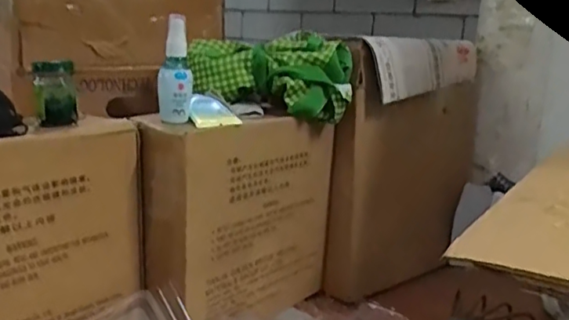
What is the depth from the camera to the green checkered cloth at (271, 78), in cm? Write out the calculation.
Edge pixels: (187, 53), (351, 86)
Actual size across the line of sight ≈ 22.4 cm
Size in the image = √((351 − 187)² + (86 − 53)²) = 167 px
Focal length ≈ 590 px
Depth = focal length × actual size ÷ size in the image = 590 × 22.4 ÷ 167 = 79.1 cm
